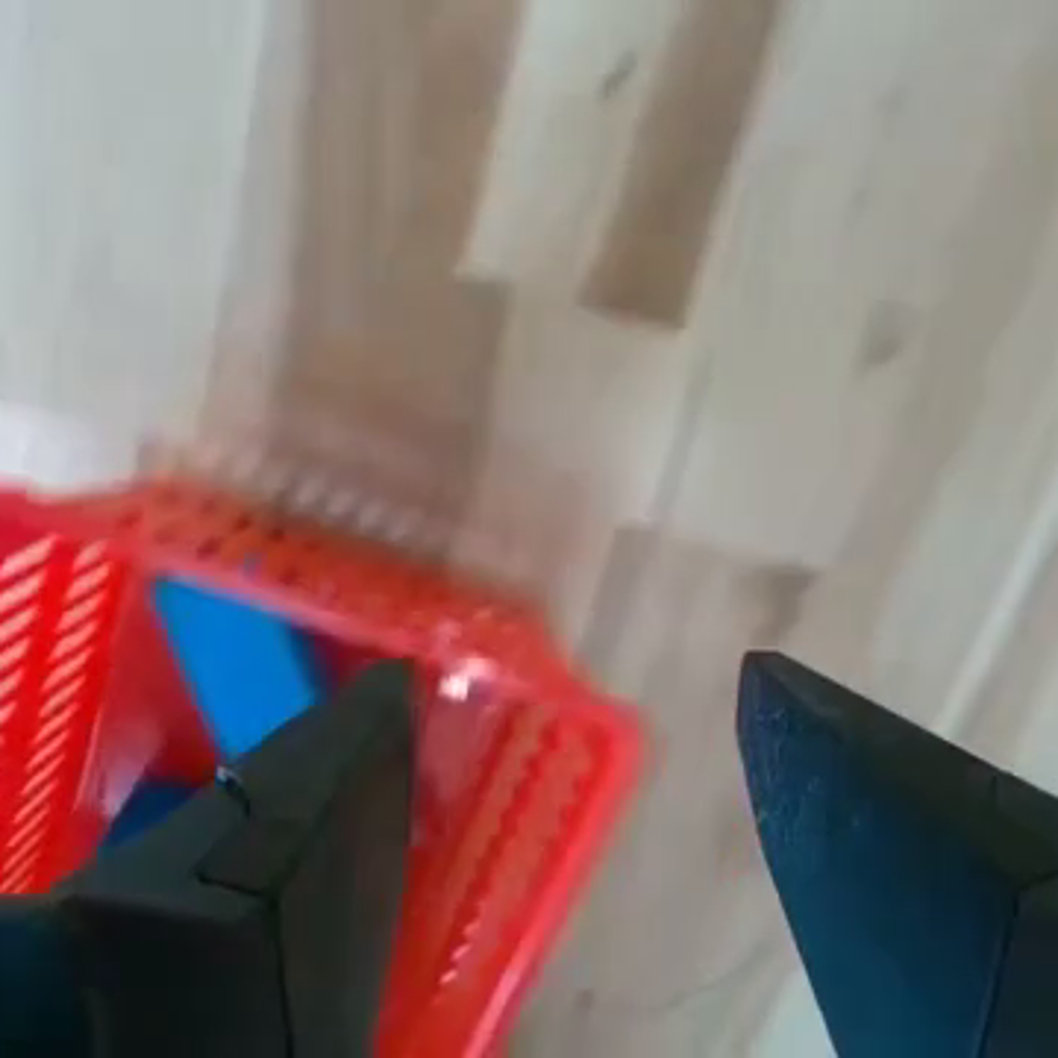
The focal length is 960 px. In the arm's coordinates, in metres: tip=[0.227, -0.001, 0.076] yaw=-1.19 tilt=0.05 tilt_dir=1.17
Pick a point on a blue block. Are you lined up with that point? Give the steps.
Blue block: at (227, 674)
Where the gripper would land: (571, 499)
Offset right in the picture ≈ -0.065 m
Offset up in the picture ≈ -0.029 m
Picture right, in the arm's axes = (cos(yaw), sin(yaw)) = (cos(-1.19), sin(-1.19)) = (0.372, -0.928)
Picture up, in the arm's axes = (-sin(yaw), cos(yaw)) = (0.928, 0.372)
Move = offset right × picture right + offset up × picture up = -0.065 × (0.372, -0.928) + (-0.029) × (0.928, 0.372) = (-0.051, 0.050) m
Goal = tip + move = (0.227, -0.001) + (-0.051, 0.050) = (0.176, 0.049) m
Length of the move = √((-0.051)² + 0.050²) = 0.071 m
Lined up (within 0.02 m)? 0.071 ≥ 0.02, so no
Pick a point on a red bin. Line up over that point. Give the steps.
Red bin: at (42, 692)
Where the gripper would land: (571, 499)
Offset right in the picture ≈ -0.102 m
Offset up in the picture ≈ -0.032 m
Picture right, in the arm's axes = (cos(yaw), sin(yaw)) = (cos(-1.19), sin(-1.19)) = (0.372, -0.928)
Picture up, in the arm's axes = (-sin(yaw), cos(yaw)) = (0.928, 0.372)
Move = offset right × picture right + offset up × picture up = -0.102 × (0.372, -0.928) + (-0.032) × (0.928, 0.372) = (-0.068, 0.083) m
Goal = tip + move = (0.227, -0.001) + (-0.068, 0.083) = (0.159, 0.082) m
Length of the move = √((-0.068)² + 0.083²) = 0.107 m
Lined up to begin with (within 0.02 m)? 0.107 ≥ 0.02, so no
